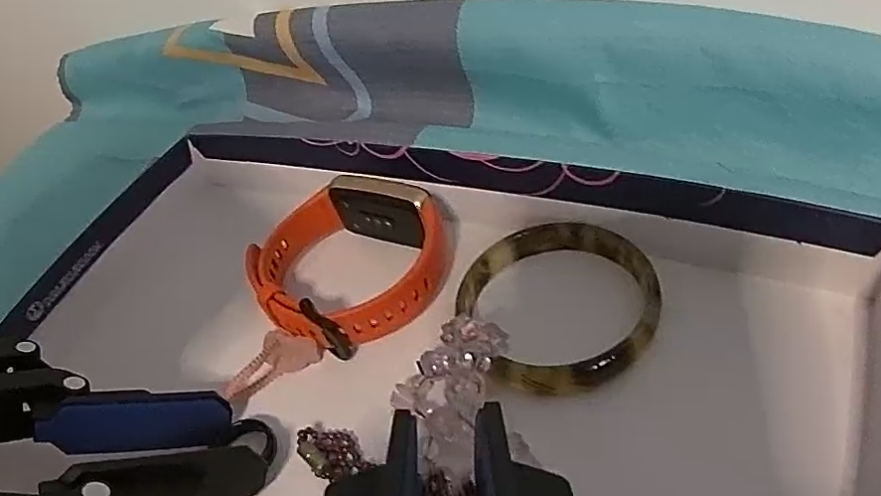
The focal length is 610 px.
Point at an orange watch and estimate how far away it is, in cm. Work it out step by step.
Location: (367, 206)
Edge pixels: (275, 325), (435, 201)
Apparent span = √((435 − 275)² + (325 − 201)²) = 202 px
Real span ≈ 6.6 cm
Distance = focal length × real span / apparent span = 610 × 6.6 / 202 = 19.9 cm
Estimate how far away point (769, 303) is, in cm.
16.4
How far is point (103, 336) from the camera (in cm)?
22.8
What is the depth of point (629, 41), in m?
0.231
